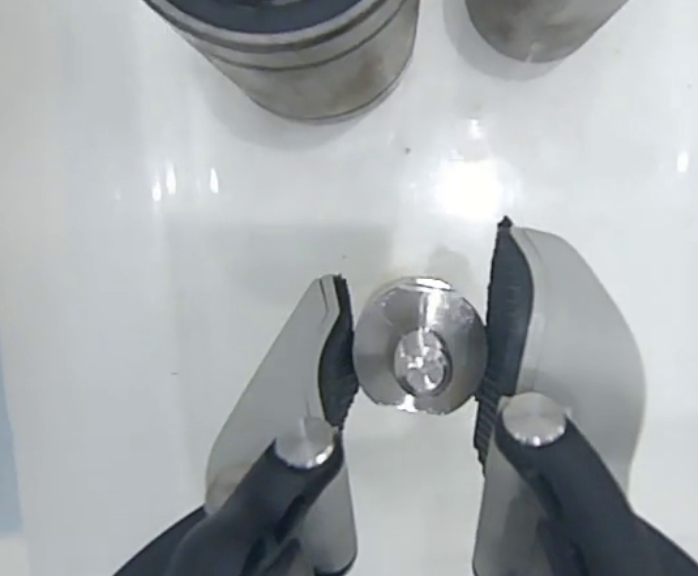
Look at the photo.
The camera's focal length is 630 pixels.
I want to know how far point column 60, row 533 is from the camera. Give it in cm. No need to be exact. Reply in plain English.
Around 18 cm.
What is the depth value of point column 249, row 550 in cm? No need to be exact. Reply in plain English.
Point column 249, row 550 sits about 8 cm away.
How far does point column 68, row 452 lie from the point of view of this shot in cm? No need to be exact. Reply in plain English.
The depth is 18 cm.
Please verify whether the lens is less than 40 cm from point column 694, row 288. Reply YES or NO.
YES
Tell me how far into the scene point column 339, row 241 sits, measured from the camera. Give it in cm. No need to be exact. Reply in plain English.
Approximately 17 cm.
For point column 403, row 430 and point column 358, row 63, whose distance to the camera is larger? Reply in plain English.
The farther one is point column 403, row 430.
